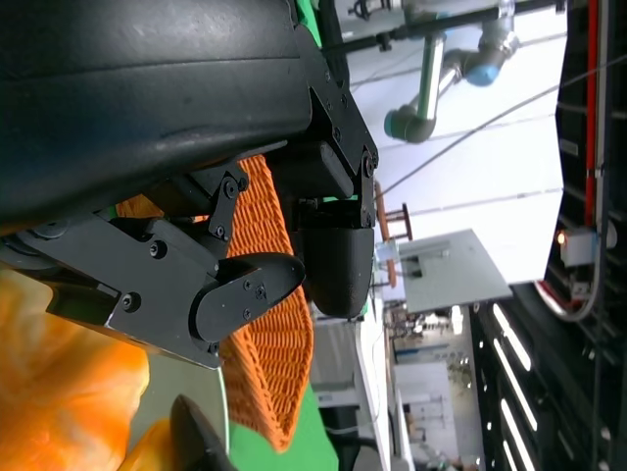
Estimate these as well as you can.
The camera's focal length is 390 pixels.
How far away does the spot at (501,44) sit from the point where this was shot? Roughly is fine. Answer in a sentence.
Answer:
Measured from the camera, the spot at (501,44) is 5 feet away.
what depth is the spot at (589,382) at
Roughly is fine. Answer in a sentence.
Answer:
The camera is separated from the spot at (589,382) by 15 feet.
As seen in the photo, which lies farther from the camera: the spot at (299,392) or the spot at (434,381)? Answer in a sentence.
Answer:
In terms of distance to the camera, between the spot at (299,392) and the spot at (434,381) the larger belongs to the spot at (434,381).
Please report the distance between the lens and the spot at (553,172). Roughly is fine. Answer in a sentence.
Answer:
From the lens, the spot at (553,172) is about 6 feet away.
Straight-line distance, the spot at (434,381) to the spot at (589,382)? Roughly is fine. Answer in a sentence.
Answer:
Between the spot at (434,381) and the spot at (589,382), the distance is 6 feet.
